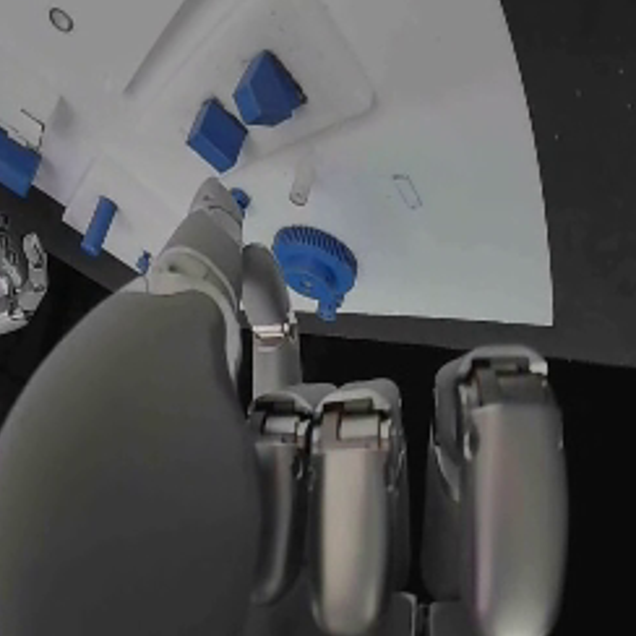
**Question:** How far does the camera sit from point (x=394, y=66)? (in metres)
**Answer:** 0.116 m.

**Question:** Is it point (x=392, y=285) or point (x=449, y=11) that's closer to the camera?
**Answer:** Point (x=449, y=11).

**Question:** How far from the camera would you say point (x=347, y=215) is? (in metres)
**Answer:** 0.197 m.

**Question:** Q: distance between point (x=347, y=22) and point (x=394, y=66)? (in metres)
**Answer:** 0.021 m.

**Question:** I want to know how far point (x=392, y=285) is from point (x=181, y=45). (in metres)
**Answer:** 0.175 m.

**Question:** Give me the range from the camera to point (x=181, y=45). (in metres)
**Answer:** 0.125 m.

